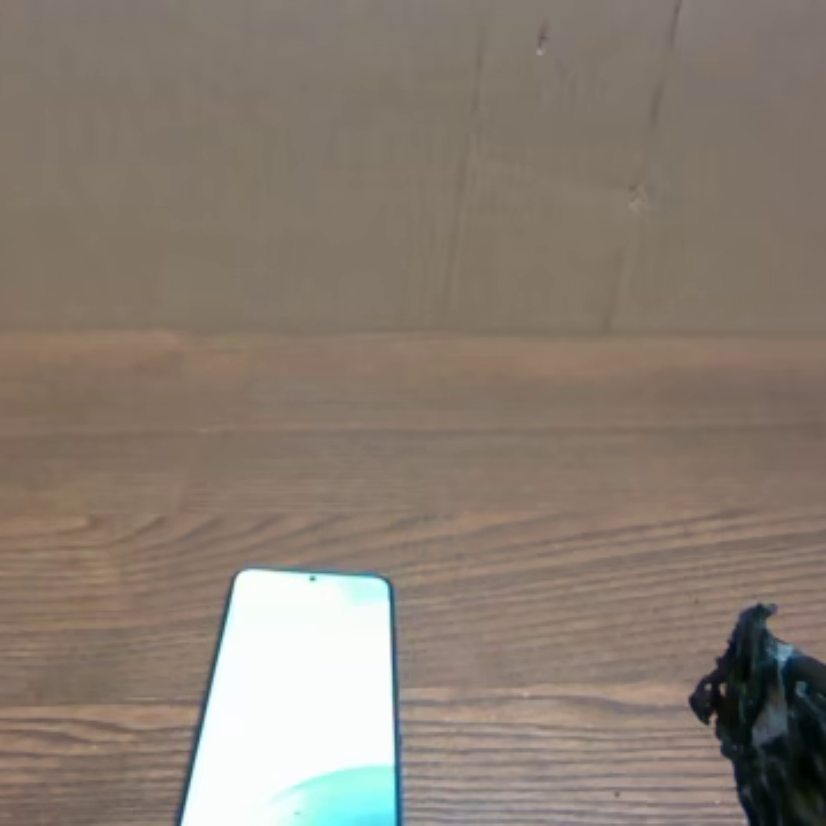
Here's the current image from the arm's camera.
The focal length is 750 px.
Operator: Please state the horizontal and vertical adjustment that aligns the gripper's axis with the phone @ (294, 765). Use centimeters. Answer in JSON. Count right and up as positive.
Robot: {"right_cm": -0.8, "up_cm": -15.7}
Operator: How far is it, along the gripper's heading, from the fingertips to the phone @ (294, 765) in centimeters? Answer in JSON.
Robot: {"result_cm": 11.2}
